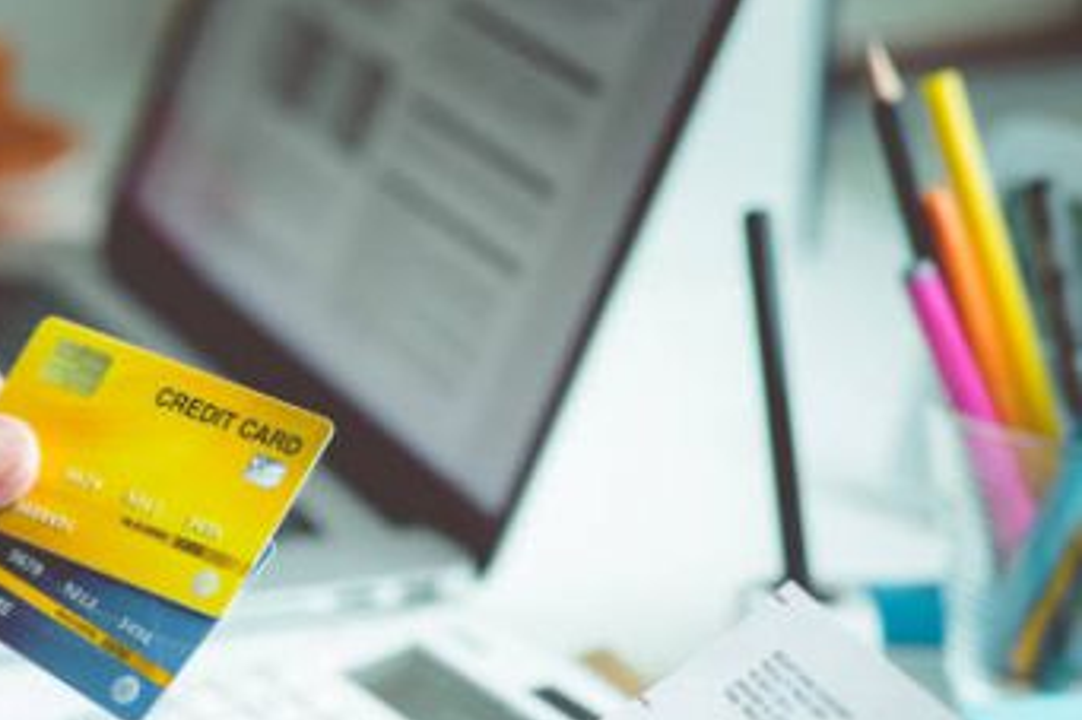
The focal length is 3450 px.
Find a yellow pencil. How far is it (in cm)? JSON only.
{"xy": [994, 252], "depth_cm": 108.6}
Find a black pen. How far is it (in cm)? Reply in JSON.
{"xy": [778, 401], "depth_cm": 105.8}
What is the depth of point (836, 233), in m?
1.540
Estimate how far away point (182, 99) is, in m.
1.454
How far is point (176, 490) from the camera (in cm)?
94.4
